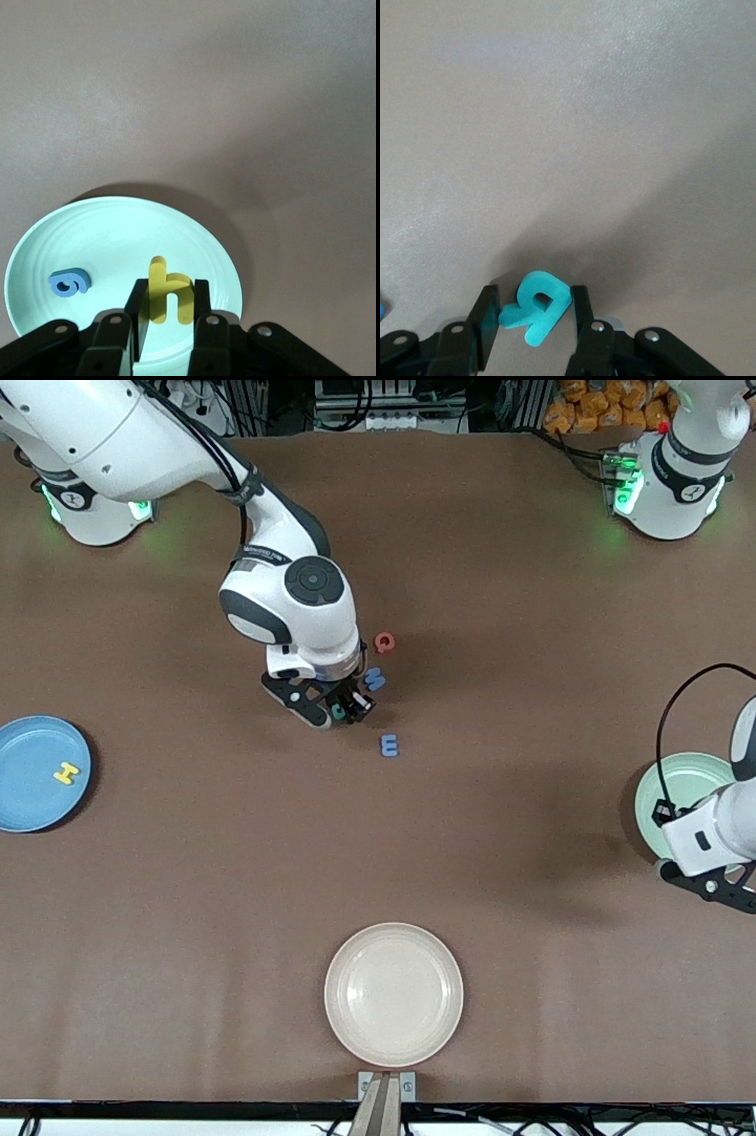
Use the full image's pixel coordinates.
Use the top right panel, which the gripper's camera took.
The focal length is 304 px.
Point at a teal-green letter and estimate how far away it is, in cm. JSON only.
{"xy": [536, 306], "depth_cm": 14.5}
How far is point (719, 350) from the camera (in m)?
0.15
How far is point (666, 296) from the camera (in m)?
0.15
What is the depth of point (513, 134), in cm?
14.9
